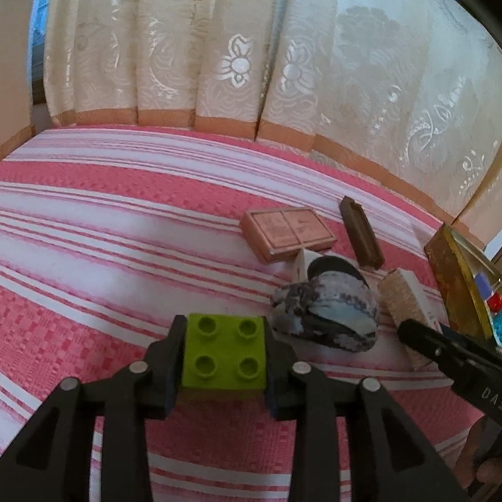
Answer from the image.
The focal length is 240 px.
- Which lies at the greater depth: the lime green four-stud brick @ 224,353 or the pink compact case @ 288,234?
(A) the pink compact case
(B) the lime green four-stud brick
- (A)
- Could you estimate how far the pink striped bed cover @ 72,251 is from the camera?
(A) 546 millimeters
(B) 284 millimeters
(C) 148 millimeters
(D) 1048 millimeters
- (C)
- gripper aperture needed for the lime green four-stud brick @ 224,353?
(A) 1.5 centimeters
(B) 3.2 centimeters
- (B)
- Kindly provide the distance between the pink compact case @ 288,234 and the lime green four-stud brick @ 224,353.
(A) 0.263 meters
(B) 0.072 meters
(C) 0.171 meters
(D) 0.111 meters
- (D)
